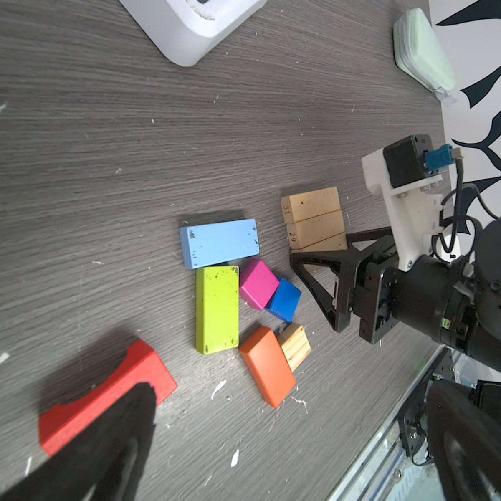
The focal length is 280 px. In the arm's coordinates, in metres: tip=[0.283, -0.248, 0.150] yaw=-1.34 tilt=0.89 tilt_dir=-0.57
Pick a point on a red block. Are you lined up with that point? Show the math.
Red block: pixel (142, 368)
Where the gripper would land, going straight down: (155, 334)
Error right in the picture ≈ -0.015 m
Error up in the picture ≈ -0.011 m
Picture right, in the arm's axes = (cos(yaw), sin(yaw)) = (cos(-1.34), sin(-1.34)) = (0.229, -0.973)
Picture up, in the arm's axes = (-sin(yaw), cos(yaw)) = (0.973, 0.229)
Move = error right · picture right + error up · picture up = -0.015 · (0.229, -0.973) + (-0.011) · (0.973, 0.229) = (-0.014, 0.012) m
Goal = tip + move = (0.283, -0.248) + (-0.014, 0.012) = (0.269, -0.236) m
Distance to move = √((-0.014)² + 0.012²) = 0.018 m
Lined up (within 0.02 m)? 0.018 < 0.02, so yes
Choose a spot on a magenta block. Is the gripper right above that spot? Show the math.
Magenta block: pixel (259, 282)
Where the gripper would land, going straight down: (155, 334)
Error right in the picture ≈ 0.078 m
Error up in the picture ≈ 0.032 m
Picture right, in the arm's axes = (cos(yaw), sin(yaw)) = (cos(-1.34), sin(-1.34)) = (0.229, -0.973)
Picture up, in the arm's axes = (-sin(yaw), cos(yaw)) = (0.973, 0.229)
Move = error right · picture right + error up · picture up = 0.078 · (0.229, -0.973) + 0.032 · (0.973, 0.229) = (0.049, -0.069) m
Goal = tip + move = (0.283, -0.248) + (0.049, -0.069) = (0.332, -0.317) m
Distance to move = √(0.049² + (-0.069)²) = 0.085 m
Lined up (within 0.02 m)? 0.085 ≥ 0.02, so no
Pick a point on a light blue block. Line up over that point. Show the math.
Light blue block: pixel (220, 242)
Where the gripper would land, going straight down: (155, 334)
Error right in the picture ≈ 0.040 m
Error up in the picture ≈ 0.061 m
Picture right, in the arm's axes = (cos(yaw), sin(yaw)) = (cos(-1.34), sin(-1.34)) = (0.229, -0.973)
Picture up, in the arm's axes = (-sin(yaw), cos(yaw)) = (0.973, 0.229)
Move = error right · picture right + error up · picture up = 0.040 · (0.229, -0.973) + 0.061 · (0.973, 0.229) = (0.069, -0.025) m
Goal = tip + move = (0.283, -0.248) + (0.069, -0.025) = (0.352, -0.273) m
Distance to move = √(0.069² + (-0.025)²) = 0.073 m
Lined up before the move (within 0.02 m)? 0.073 ≥ 0.02, so no
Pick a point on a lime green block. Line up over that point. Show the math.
Lime green block: pixel (217, 279)
Where the gripper would land, going straight down: (155, 334)
Error right in the picture ≈ 0.039 m
Error up in the picture ≈ 0.036 m
Picture right, in the arm's axes = (cos(yaw), sin(yaw)) = (cos(-1.34), sin(-1.34)) = (0.229, -0.973)
Picture up, in the arm's axes = (-sin(yaw), cos(yaw)) = (0.973, 0.229)
Move = error right · picture right + error up · picture up = 0.039 · (0.229, -0.973) + 0.036 · (0.973, 0.229) = (0.044, -0.030) m
Goal = tip + move = (0.283, -0.248) + (0.044, -0.030) = (0.327, -0.278) m
Distance to move = √(0.044² + (-0.030)²) = 0.053 m
Lined up before the move (within 0.02 m)? 0.053 ≥ 0.02, so no
